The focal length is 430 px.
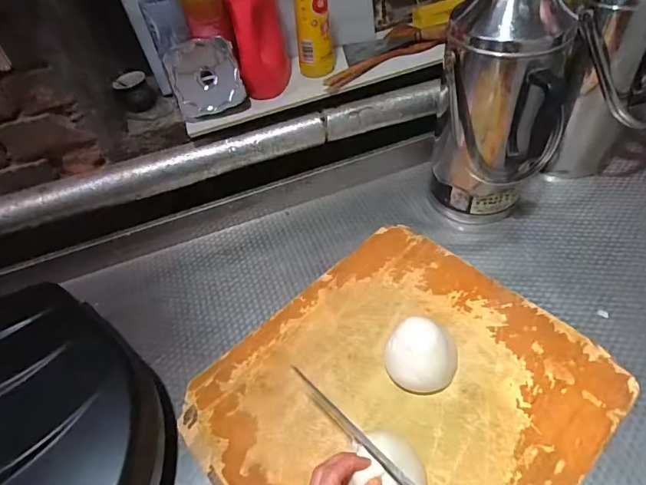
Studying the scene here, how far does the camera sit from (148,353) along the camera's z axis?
1.978 feet

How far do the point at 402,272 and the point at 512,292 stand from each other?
0.15m

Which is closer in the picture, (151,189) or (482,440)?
(482,440)

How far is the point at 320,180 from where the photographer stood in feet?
2.52

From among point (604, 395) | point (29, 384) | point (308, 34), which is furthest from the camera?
point (308, 34)

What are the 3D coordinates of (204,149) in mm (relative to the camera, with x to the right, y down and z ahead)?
(-186, -146, 673)

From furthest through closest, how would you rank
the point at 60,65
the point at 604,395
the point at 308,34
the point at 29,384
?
1. the point at 308,34
2. the point at 60,65
3. the point at 604,395
4. the point at 29,384

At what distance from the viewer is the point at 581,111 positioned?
0.70m

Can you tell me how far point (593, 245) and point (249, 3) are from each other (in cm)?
61.9

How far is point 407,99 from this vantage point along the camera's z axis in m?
0.72

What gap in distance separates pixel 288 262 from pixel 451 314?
0.863 feet

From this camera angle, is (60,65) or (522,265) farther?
(522,265)

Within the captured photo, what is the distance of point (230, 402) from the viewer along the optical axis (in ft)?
1.78

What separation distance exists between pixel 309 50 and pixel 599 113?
47.6 centimetres

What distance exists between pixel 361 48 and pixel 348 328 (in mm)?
488

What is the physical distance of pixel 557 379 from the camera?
1.708 feet

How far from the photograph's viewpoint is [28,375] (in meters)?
0.46

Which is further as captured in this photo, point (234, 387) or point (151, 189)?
point (151, 189)

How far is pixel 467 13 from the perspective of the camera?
1.730ft

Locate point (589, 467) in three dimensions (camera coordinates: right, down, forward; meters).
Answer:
(0.287, 0.243, 0.462)

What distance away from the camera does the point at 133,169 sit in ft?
2.13

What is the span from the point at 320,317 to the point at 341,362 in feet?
0.25

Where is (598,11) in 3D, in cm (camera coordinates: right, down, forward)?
(37.1, -31.2, 57.9)
